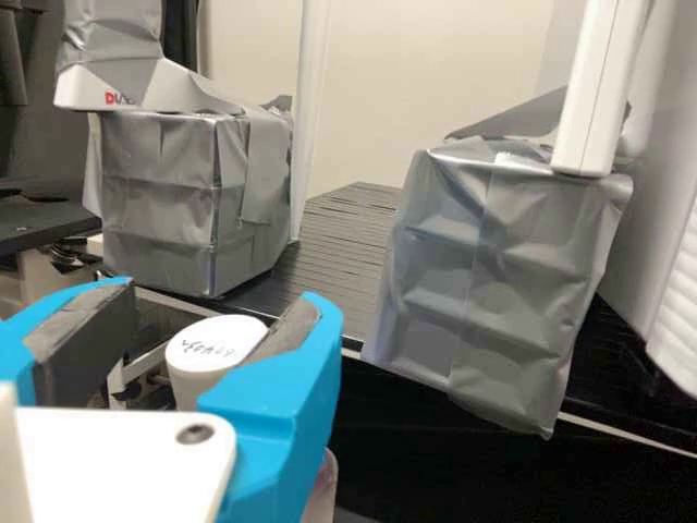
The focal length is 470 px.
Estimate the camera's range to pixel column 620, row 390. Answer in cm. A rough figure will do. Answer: 25 cm
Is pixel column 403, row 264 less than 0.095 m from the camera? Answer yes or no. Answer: No
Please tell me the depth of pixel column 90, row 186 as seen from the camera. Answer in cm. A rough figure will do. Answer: 32 cm
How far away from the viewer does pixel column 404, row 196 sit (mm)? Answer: 212 mm
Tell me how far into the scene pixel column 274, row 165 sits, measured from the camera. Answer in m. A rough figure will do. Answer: 0.34 m
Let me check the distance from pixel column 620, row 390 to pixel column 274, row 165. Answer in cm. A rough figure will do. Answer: 26 cm
